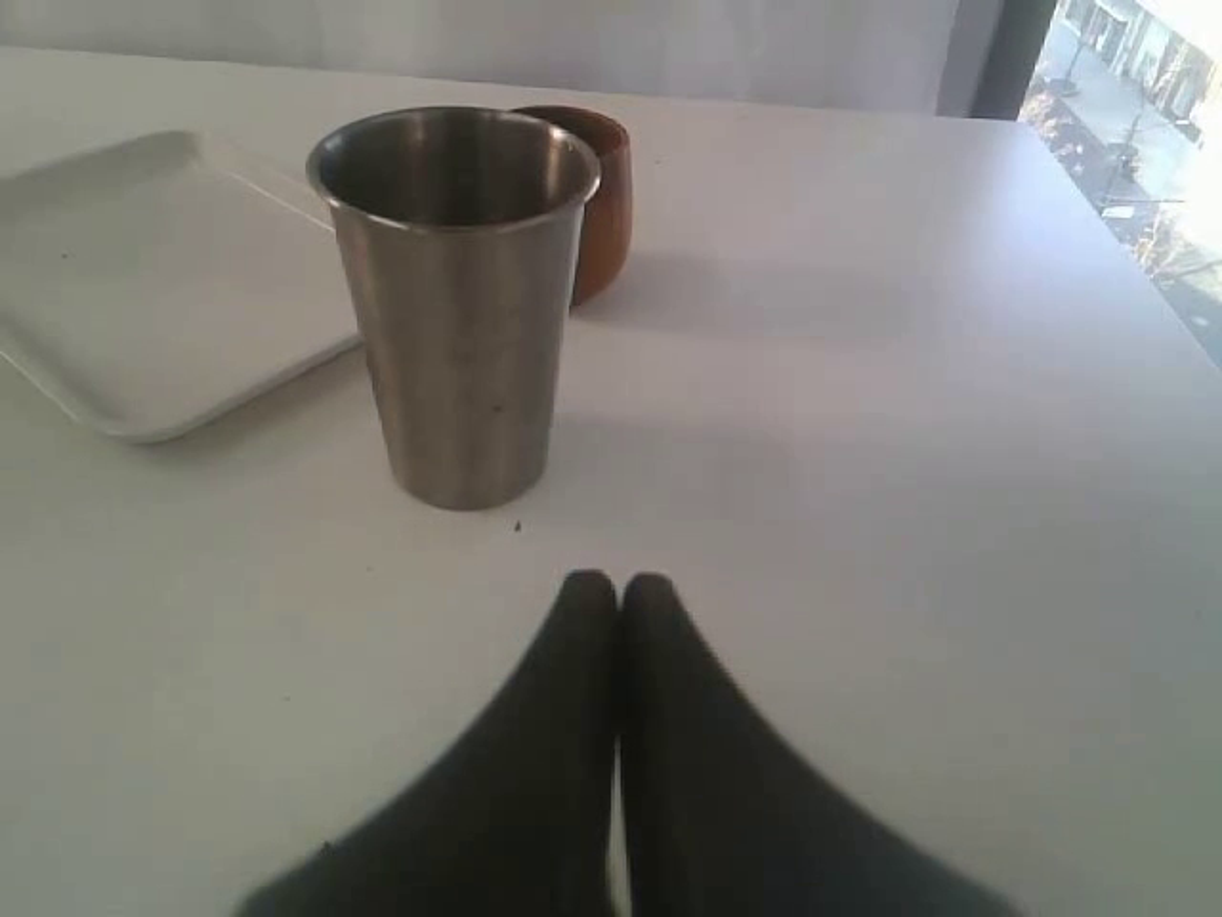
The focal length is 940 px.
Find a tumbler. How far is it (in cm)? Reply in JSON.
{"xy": [461, 308], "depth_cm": 27.5}
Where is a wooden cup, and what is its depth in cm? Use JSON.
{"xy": [608, 230], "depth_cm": 44.2}
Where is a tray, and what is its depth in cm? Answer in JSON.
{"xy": [134, 287], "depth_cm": 45.6}
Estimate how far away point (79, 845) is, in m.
0.242
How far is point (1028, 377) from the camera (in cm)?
43.6
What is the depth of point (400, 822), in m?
0.066
